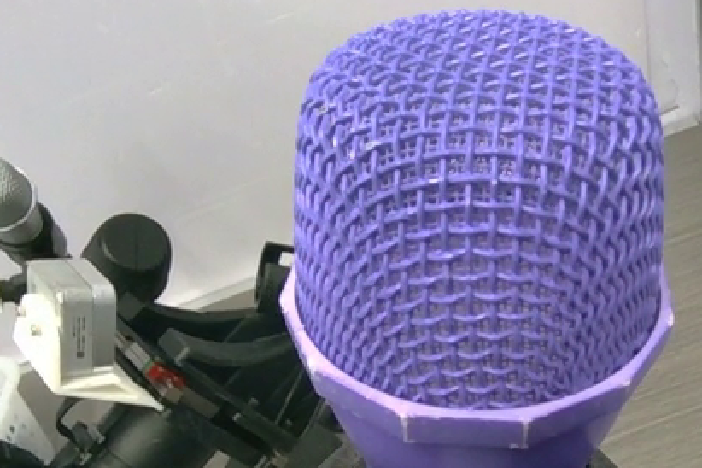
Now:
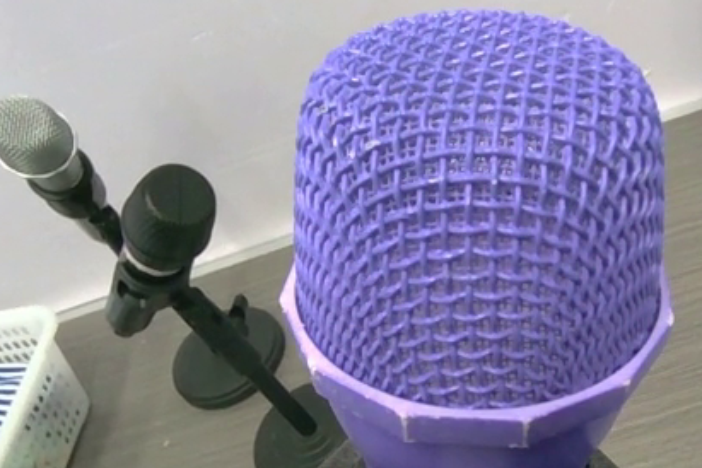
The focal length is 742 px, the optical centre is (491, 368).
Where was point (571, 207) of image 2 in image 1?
moved
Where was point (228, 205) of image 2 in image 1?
[186, 252]
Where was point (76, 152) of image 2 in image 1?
[35, 206]
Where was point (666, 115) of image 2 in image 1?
hidden
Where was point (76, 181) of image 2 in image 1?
[36, 233]
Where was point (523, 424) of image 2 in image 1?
moved
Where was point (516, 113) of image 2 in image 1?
moved
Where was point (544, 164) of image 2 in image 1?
moved
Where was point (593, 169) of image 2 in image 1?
moved
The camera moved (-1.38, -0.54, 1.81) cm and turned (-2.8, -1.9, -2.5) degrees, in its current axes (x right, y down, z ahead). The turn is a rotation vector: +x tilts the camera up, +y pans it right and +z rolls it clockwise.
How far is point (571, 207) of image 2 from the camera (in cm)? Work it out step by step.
In image 1: it moved, so can't triangulate
Depth ≈ 7.6 cm
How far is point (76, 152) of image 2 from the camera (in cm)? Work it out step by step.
In image 1: (35, 206)
Lens distortion: small
Without the rotation = (35, 206) rotated by (2.8, 1.9, 2.5) degrees = (71, 152)
Disparity in x = 71 - 76 = -5 px, too small to triangulate
Depth ≈ 49.1 cm
